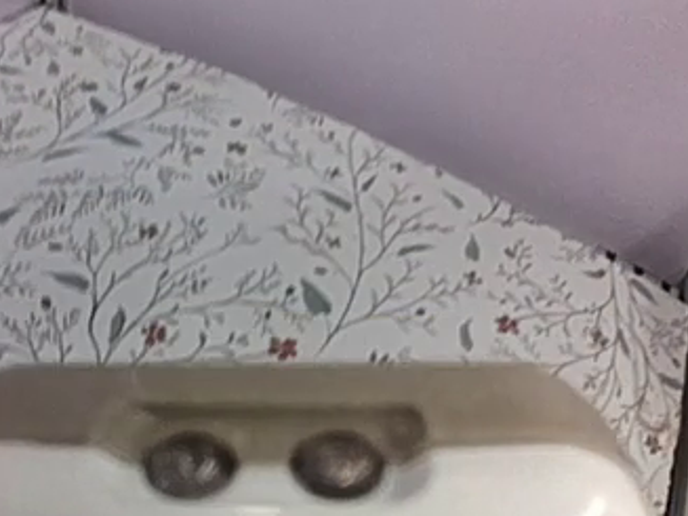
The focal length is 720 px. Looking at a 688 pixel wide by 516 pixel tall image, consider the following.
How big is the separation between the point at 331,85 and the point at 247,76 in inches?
3.62

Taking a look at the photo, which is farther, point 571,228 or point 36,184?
point 571,228

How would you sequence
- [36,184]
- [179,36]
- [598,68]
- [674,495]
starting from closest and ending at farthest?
1. [674,495]
2. [36,184]
3. [598,68]
4. [179,36]

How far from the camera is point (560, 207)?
2.149 ft

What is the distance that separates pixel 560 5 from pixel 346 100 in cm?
22.5

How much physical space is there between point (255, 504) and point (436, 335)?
0.428 metres

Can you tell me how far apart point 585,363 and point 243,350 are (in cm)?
23.8

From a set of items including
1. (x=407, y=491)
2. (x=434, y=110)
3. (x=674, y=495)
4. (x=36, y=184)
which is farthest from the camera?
(x=434, y=110)

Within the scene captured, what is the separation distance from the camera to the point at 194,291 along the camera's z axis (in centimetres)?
43.5

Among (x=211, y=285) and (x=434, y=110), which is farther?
(x=434, y=110)

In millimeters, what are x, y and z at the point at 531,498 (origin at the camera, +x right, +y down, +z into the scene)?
(11, 13, 38)

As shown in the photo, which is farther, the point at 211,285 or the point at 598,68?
the point at 598,68

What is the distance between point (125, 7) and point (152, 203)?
0.349 metres

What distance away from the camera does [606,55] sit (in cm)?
56.8

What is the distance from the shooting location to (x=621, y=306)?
0.539m

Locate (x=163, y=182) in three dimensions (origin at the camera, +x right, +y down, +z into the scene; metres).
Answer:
(-0.130, -0.056, 0.509)

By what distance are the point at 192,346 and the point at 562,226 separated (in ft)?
1.311

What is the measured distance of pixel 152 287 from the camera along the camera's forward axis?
1.403 ft

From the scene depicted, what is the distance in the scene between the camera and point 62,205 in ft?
1.526

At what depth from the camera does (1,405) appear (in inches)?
1.69

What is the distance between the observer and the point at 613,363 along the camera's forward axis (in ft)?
1.594

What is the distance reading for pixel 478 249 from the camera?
540 millimetres

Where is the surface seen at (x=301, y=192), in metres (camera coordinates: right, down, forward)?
(-0.031, -0.049, 0.539)
